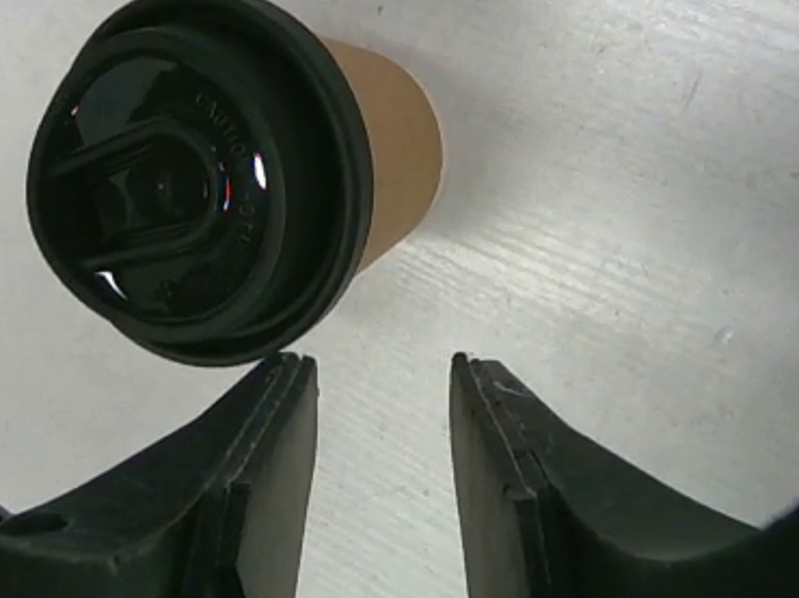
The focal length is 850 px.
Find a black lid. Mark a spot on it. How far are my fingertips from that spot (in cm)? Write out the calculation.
Where the fingertips would meet: pixel (367, 333), depth ≈ 14.9 cm
Black lid: pixel (204, 175), depth ≈ 18.3 cm
Ahead = object depth − fingertip depth = 18.3 − 14.9 = 3.4 cm
Right of the fingertips ≈ -3.6 cm
Down from the fingertips ≈ -2.9 cm
Straight-line distance = √(ahead² + right² + down²) = √(3.4² + (-3.6)² + (-2.9)²) = 5.7 cm
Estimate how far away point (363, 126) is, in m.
0.18
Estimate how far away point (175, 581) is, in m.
0.07
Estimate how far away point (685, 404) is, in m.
0.25
